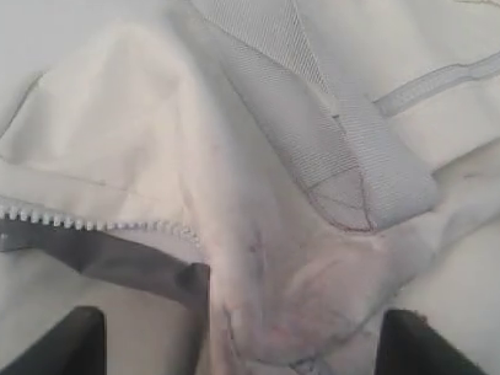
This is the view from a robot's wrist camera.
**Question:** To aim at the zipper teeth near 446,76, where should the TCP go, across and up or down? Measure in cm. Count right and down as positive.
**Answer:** [9.5, -2.0]

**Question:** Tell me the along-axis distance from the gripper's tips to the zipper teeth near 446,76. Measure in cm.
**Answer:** 18.1

